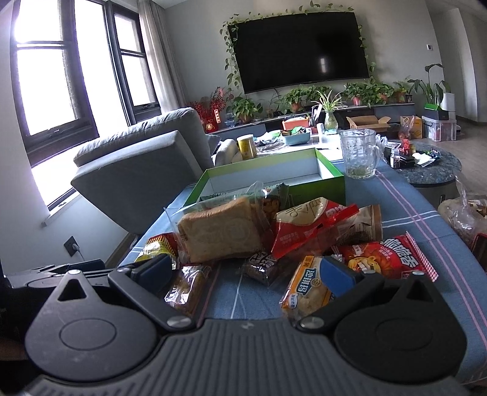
Prompt: is the bread slice near (222, 231) thinner than 0.09 m across
(Y/N)
Response: Y.

Prompt: depth from camera for the green box near (310, 164)
Response: 0.521 m.

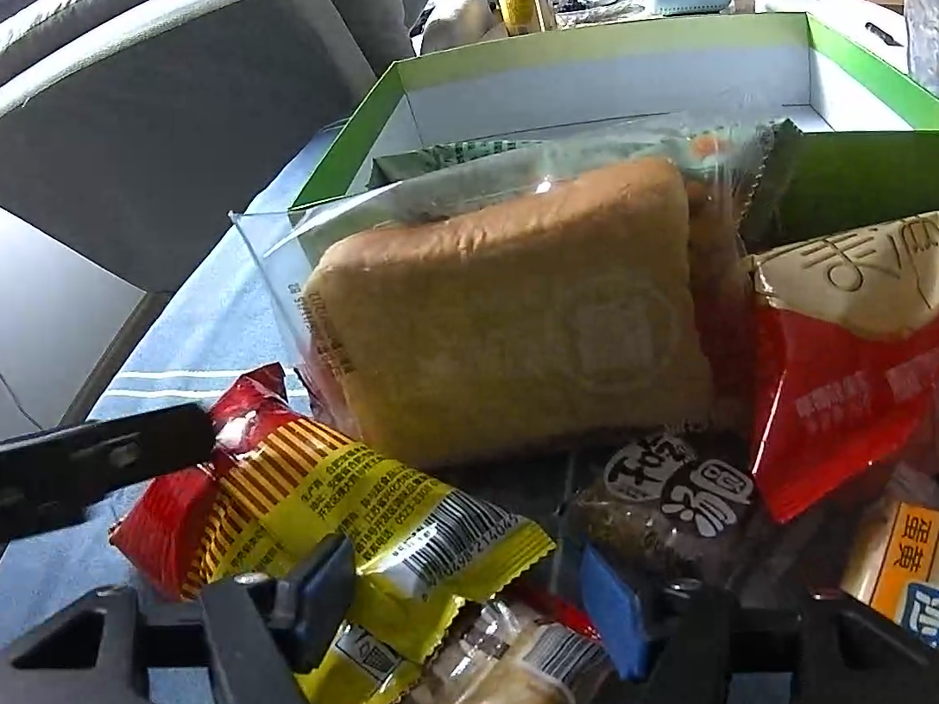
Prompt: depth from camera for the bread slice near (531, 321)
Response: 0.160 m.

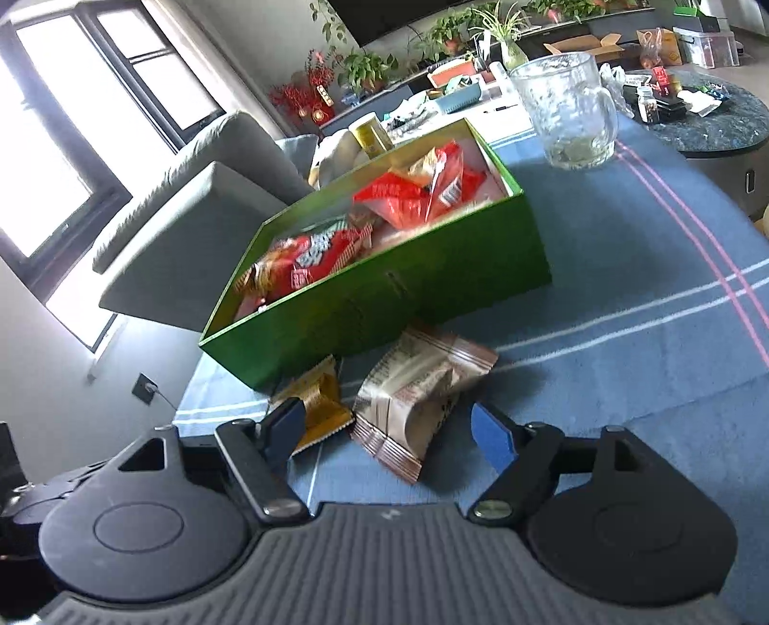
Prompt: depth from camera for the green box near (481, 256)
Response: 0.203 m.

